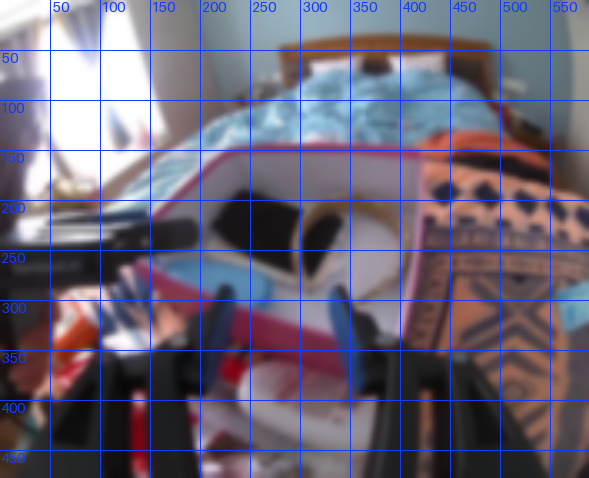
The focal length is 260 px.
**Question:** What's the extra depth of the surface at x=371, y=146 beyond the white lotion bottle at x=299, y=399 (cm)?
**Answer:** Approx. 12.0 cm.

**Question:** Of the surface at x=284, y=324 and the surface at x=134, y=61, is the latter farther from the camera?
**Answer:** Yes.

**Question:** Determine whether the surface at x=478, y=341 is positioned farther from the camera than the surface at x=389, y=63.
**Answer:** No.

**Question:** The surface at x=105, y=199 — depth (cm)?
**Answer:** Approx. 171.8 cm.

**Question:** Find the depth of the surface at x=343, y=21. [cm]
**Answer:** Approx. 143.1 cm.

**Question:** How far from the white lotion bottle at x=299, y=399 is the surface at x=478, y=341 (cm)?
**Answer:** Approx. 18.0 cm.

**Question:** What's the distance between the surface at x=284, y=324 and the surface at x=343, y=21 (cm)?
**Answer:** Approx. 221.0 cm.

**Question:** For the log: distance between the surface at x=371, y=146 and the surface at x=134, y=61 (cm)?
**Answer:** Approx. 259.9 cm.

